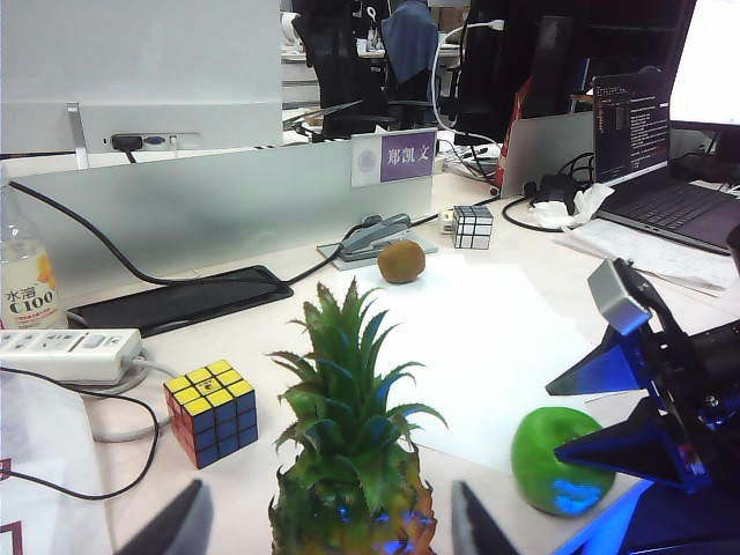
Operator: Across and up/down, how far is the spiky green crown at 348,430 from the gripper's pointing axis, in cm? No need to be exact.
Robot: 1 cm to the left / 13 cm down
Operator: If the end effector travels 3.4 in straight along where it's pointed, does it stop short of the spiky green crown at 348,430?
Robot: yep
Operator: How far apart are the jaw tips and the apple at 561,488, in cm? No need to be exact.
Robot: 36 cm
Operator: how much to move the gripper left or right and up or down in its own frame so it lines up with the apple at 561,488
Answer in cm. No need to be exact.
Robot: 14 cm to the right / 25 cm down
